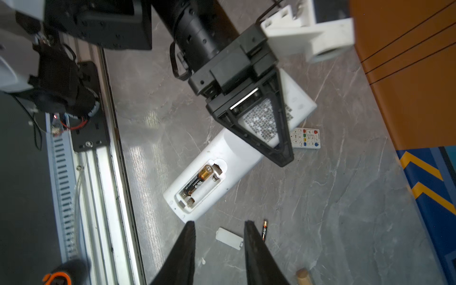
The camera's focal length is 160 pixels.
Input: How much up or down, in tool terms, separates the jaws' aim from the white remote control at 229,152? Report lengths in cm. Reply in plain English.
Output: Looks like 0.3 cm up.
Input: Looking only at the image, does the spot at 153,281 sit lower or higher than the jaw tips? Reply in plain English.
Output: In the image, the spot at 153,281 appears lower than the jaw tips.
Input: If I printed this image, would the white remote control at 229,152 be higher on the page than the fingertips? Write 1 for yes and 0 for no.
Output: 1.
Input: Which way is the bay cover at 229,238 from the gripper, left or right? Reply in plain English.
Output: Hmm, right.
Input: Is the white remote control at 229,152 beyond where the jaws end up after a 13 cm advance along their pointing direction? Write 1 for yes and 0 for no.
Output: 0
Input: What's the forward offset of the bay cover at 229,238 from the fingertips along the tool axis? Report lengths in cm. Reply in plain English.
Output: About 16.6 cm along the axis.
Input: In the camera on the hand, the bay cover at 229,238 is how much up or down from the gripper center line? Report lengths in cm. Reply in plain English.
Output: 26.4 cm down.
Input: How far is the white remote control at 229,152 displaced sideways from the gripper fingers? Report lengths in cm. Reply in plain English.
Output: 0.9 cm right, approximately.
